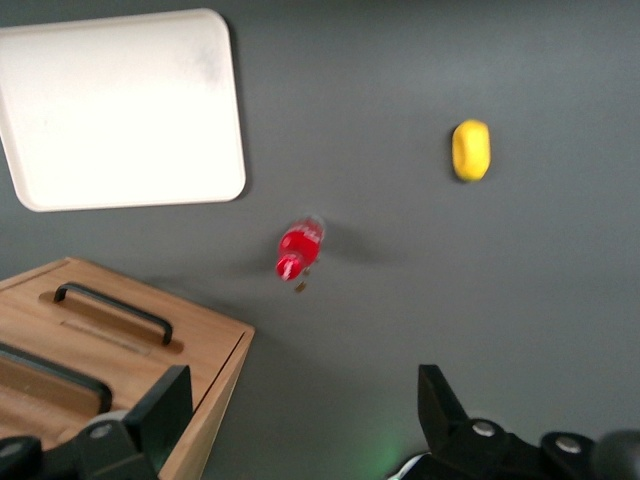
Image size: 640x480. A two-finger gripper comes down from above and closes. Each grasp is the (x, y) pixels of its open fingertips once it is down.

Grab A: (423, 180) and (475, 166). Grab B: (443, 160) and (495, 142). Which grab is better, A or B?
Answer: B

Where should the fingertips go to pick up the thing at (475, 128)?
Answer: [[447, 154], [491, 147]]

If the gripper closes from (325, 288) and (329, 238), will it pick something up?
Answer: No

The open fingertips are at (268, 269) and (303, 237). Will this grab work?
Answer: Yes

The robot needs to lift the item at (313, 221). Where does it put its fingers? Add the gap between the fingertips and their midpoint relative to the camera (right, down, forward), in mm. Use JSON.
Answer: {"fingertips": [[273, 264], [309, 271]], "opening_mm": 44, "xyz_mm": [-40, 33, 461]}

